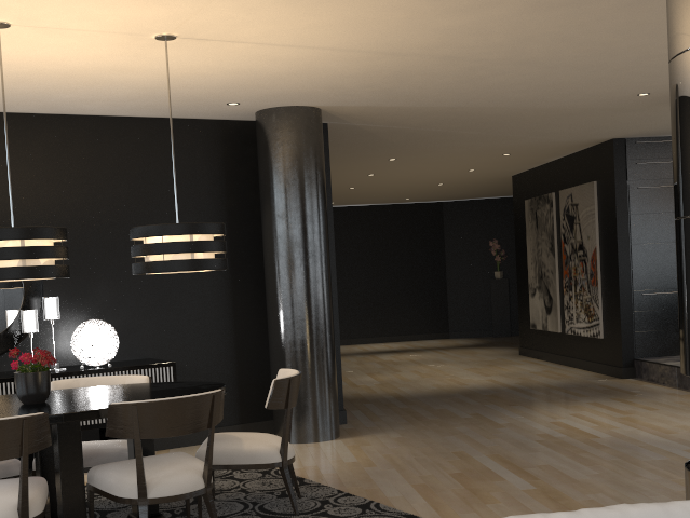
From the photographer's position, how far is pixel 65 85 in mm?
6514

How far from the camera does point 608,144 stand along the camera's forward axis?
11055mm

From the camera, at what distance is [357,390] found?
36.7ft

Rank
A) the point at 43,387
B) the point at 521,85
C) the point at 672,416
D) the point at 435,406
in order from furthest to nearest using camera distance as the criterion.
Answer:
1. the point at 435,406
2. the point at 672,416
3. the point at 521,85
4. the point at 43,387

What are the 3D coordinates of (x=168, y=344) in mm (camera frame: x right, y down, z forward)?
(-1458, 712, 7842)

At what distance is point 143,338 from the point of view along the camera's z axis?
304 inches

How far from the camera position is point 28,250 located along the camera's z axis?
4.72 metres

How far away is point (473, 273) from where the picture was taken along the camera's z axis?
746 inches

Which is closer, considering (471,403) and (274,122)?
(274,122)

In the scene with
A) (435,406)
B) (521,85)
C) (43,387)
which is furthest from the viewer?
(435,406)

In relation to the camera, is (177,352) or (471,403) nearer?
(177,352)

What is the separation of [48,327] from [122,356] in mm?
638

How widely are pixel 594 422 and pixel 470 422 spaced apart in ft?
3.47

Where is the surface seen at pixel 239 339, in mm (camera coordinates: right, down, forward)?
(-910, 693, 8154)

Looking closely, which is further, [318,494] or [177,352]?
[177,352]

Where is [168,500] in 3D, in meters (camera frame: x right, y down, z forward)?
(-0.86, 1.18, 4.57)

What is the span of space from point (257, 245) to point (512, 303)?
11.3 m

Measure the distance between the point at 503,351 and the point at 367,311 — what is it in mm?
4034

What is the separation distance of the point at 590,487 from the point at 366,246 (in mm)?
13329

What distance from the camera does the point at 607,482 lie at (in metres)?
5.73

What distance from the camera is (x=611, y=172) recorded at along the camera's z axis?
36.1 ft

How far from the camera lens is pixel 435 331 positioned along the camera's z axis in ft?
62.3

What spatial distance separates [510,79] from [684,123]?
12.4 feet
